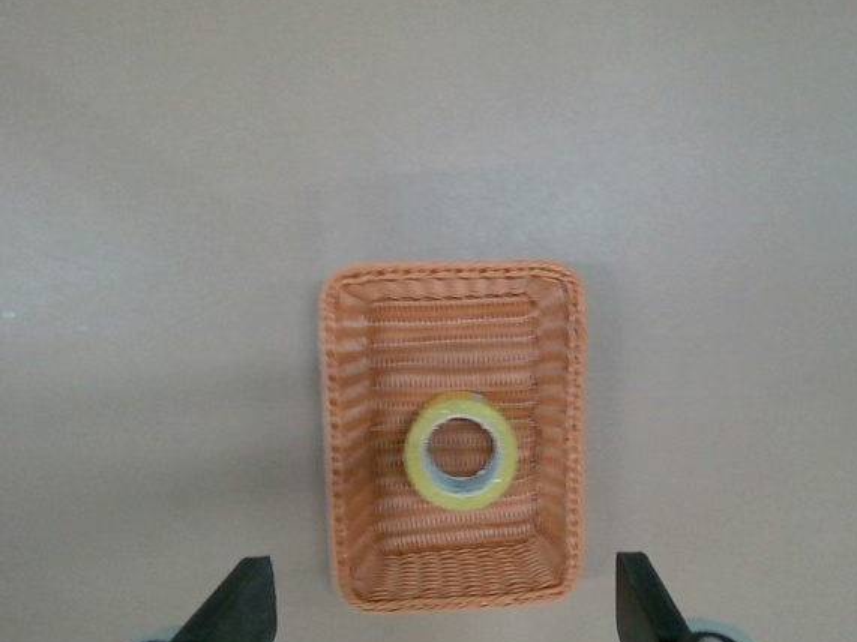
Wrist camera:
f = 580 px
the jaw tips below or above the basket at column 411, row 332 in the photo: below
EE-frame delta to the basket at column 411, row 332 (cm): left by 5.8, up by 3.1, forward by 43.5
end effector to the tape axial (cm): 40.4
